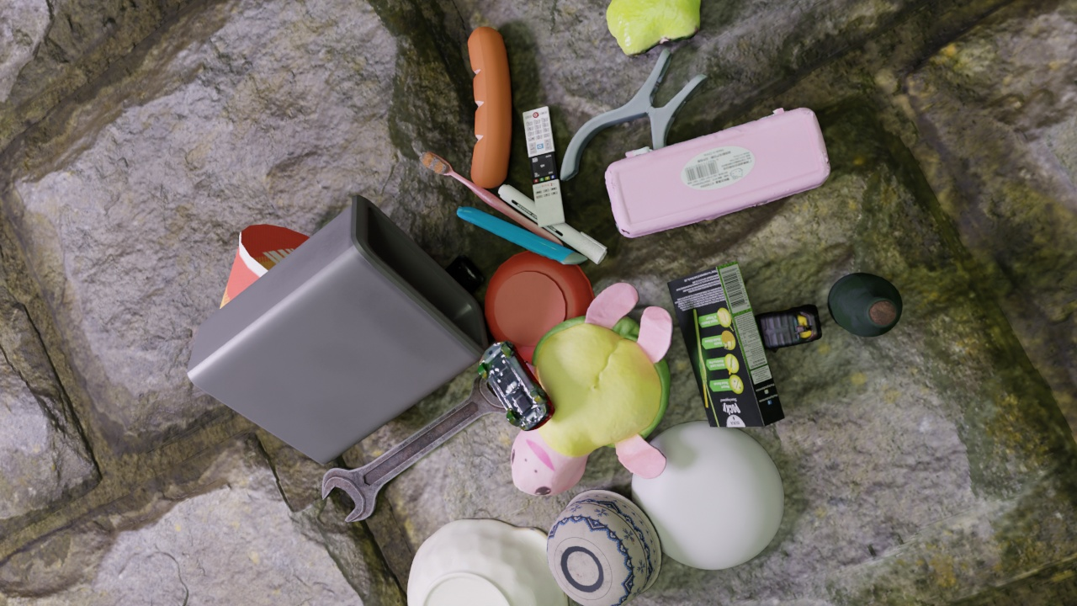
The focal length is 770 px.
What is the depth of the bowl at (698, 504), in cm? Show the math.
Opposite edges: (631, 493), (784, 493)
True span ≈ 14.9 cm
Span in the image = 784 − 631 = 153 px
Distance from the camera = focal length × true span / span in the image = 770 × 14.9 / 153 = 75.0 cm
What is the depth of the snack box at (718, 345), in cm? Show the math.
Opposite edges: (702, 272), (749, 427)
True span ≈ 15.2 cm
Span in the image = √((749 − 702)² + (427 − 272)²) = 162 px
Distance from the camera = focal length × true span / span in the image = 770 × 15.2 / 162 = 72.2 cm
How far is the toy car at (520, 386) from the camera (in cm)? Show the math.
Opposite edges: (486, 349), (540, 426)
True span ≈ 8.9 cm
Span in the image = √((540 − 486)² + (426 − 349)²) = 94 px
Distance from the camera = focal length × true span / span in the image = 770 × 8.9 / 94 = 72.9 cm
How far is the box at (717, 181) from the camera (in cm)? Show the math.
Opposite edges: (610, 205), (823, 138)
True span ≈ 21.0 cm
Span in the image = √((823 − 610)² + (205 − 138)²) = 223 px
Distance from the camera = focal length × true span / span in the image = 770 × 21.0 / 223 = 72.5 cm
